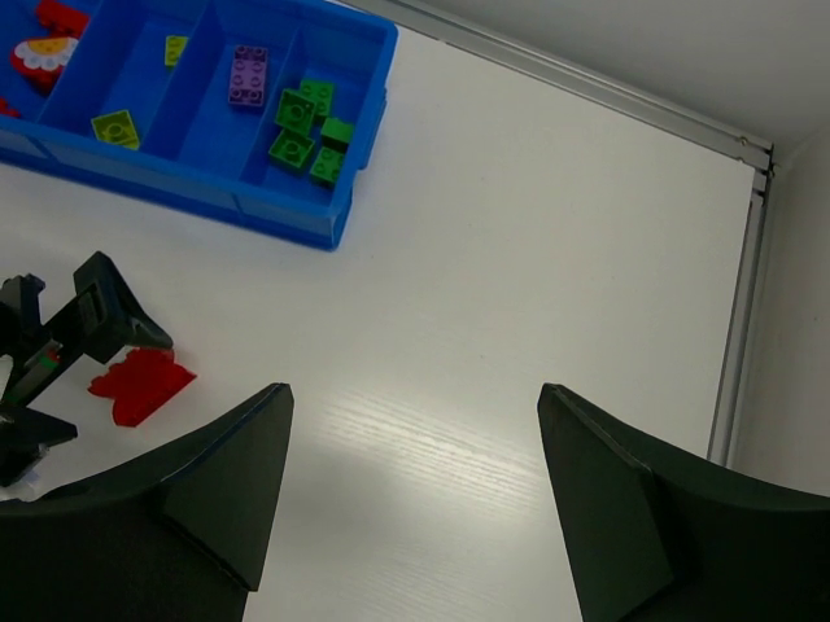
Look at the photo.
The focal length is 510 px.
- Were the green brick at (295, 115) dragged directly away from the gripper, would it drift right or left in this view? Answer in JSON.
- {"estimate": "left"}
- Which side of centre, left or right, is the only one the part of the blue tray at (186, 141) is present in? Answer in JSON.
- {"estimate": "left"}
